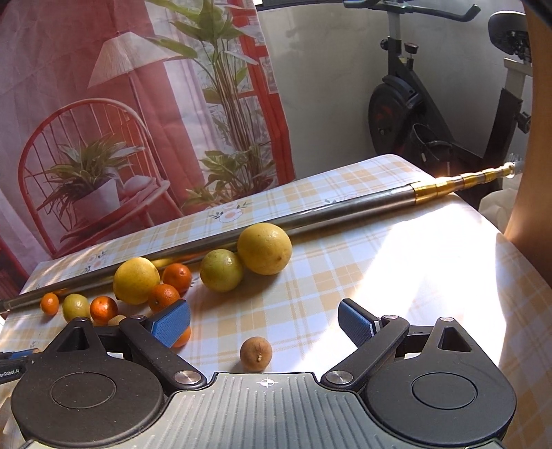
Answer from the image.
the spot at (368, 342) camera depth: 7.4 centimeters.
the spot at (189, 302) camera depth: 28.6 centimeters.
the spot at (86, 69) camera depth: 43.0 centimeters.
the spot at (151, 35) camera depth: 49.2 centimeters.
